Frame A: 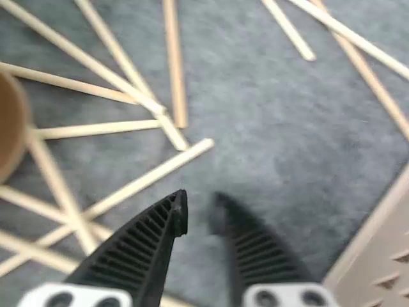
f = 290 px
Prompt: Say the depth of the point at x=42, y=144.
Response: about 18.1 centimetres

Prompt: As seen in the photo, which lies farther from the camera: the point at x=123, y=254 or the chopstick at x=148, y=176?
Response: the chopstick at x=148, y=176

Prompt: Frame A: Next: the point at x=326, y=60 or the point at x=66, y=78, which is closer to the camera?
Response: the point at x=66, y=78

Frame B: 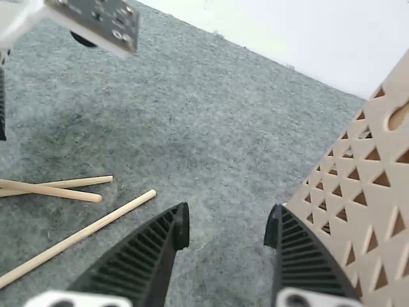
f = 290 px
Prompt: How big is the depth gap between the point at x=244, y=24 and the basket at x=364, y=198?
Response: about 19.8 centimetres

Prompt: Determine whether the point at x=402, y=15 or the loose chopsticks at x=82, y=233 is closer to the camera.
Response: the loose chopsticks at x=82, y=233

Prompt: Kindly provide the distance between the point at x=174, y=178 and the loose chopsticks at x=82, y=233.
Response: about 7.0 centimetres

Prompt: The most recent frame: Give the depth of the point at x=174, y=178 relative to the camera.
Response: about 21.4 centimetres

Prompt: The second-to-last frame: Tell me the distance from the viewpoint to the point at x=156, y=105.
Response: about 19.8 centimetres

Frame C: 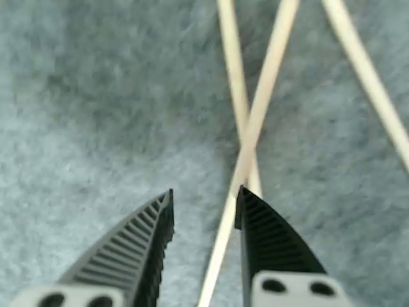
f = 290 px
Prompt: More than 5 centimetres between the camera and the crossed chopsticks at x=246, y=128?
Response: yes

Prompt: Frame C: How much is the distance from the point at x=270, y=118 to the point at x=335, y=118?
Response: about 2.5 centimetres

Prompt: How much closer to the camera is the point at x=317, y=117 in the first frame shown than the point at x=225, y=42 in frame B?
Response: 12.2 centimetres

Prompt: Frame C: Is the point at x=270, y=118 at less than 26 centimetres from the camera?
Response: yes

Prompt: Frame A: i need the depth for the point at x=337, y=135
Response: about 21.2 centimetres

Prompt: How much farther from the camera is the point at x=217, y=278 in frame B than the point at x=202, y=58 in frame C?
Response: 7.5 centimetres

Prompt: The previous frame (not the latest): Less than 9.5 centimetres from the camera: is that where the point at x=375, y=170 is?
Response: no

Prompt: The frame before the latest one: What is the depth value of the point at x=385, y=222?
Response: about 10.9 centimetres

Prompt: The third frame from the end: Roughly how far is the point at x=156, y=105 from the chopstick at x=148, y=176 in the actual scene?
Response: about 4.9 centimetres

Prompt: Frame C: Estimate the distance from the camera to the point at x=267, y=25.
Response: about 9.9 centimetres

